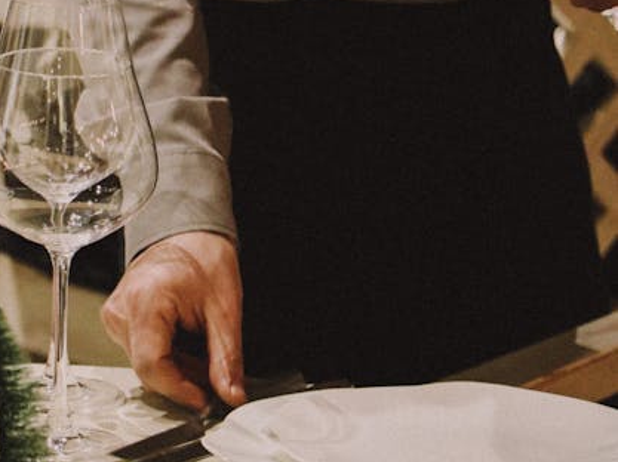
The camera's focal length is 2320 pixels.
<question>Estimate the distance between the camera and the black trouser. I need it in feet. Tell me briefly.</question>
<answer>Depth: 6.0 feet.</answer>
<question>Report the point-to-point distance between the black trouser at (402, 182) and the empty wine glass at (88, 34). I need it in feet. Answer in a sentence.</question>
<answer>I get 1.9 feet.</answer>
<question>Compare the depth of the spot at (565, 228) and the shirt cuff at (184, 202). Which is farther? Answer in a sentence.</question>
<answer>My answer is the spot at (565, 228).</answer>
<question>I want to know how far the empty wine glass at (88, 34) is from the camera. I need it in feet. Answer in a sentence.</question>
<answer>I'd estimate 4.3 feet.</answer>
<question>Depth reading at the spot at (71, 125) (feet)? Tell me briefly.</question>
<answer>Maybe 4.2 feet.</answer>
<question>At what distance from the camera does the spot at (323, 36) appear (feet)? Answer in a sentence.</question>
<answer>That's 5.9 feet.</answer>
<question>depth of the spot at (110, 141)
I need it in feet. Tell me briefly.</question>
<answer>Somewhere near 4.3 feet.</answer>
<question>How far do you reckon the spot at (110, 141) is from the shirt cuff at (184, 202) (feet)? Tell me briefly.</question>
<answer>Roughly 0.6 feet.</answer>
